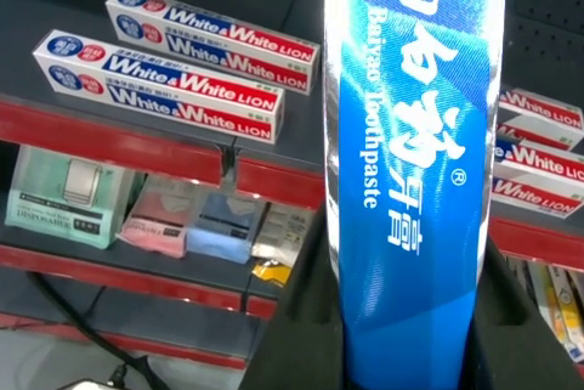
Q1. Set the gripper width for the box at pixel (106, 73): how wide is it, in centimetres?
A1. Width-wise, the box at pixel (106, 73) comes in at 5.4 centimeters.

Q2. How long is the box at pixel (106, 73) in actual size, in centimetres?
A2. The maximum extent of the box at pixel (106, 73) is roughly 21.9 centimeters.

